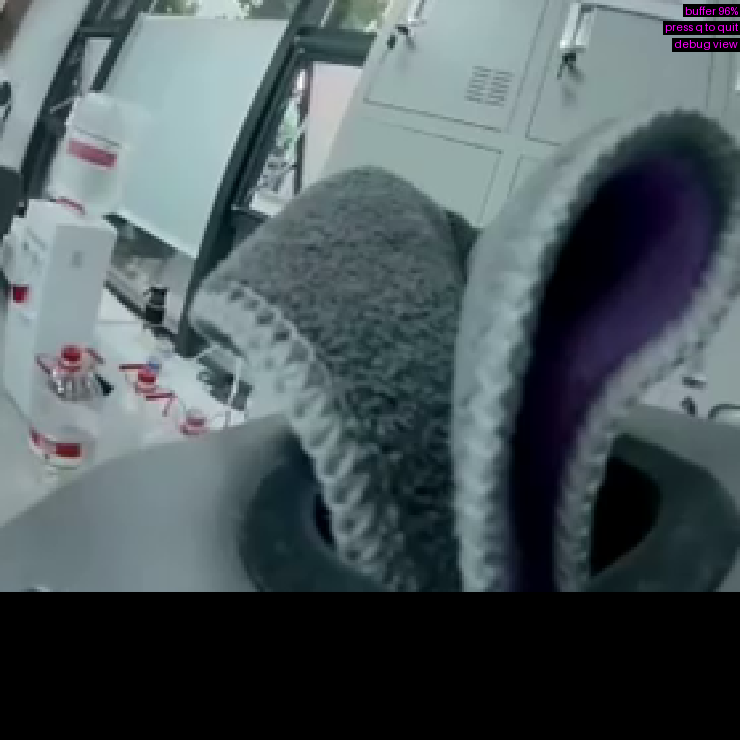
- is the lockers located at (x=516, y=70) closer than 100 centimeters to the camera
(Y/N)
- Y
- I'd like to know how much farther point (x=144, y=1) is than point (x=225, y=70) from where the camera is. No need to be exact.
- Point (x=144, y=1) sits 43 centimeters further back.
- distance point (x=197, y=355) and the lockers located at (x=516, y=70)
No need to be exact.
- Estimated: 175 centimeters.
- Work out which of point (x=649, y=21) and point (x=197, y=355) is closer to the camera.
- Point (x=649, y=21) is closer.
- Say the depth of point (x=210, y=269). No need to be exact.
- Point (x=210, y=269) sits about 172 centimeters away.
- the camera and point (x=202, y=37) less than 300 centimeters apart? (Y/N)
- Y
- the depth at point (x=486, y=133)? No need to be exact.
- The depth is 53 centimeters.
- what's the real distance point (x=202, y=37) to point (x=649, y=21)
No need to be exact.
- About 236 centimeters apart.
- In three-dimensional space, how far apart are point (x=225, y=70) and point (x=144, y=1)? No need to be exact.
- My estimate is 139 centimeters.
